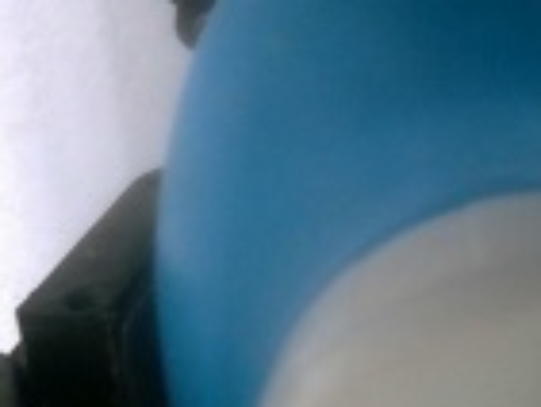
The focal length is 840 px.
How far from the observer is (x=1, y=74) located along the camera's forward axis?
0.261 m

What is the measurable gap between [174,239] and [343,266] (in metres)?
0.021

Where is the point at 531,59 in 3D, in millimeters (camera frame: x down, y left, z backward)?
(-12, -23, -69)

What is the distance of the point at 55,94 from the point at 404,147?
0.205 metres

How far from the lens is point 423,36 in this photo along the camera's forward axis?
72mm

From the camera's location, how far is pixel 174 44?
0.250 metres

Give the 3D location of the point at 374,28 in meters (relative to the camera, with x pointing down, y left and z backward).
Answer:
(-0.016, -0.009, -0.074)

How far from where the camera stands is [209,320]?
82mm

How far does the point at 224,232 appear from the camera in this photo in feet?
0.267

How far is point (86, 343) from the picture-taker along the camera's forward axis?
0.279ft

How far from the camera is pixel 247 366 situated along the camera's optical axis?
0.078 m

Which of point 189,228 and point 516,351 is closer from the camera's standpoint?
point 516,351

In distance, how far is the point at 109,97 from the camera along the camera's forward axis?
0.259 meters

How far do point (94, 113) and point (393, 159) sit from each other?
200mm

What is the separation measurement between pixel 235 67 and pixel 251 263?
0.019m

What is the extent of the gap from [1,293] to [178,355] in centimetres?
21.2

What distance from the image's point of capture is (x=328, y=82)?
0.076 m

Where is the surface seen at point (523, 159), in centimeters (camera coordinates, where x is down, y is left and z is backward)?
(-0.4, -2.1, -6.8)
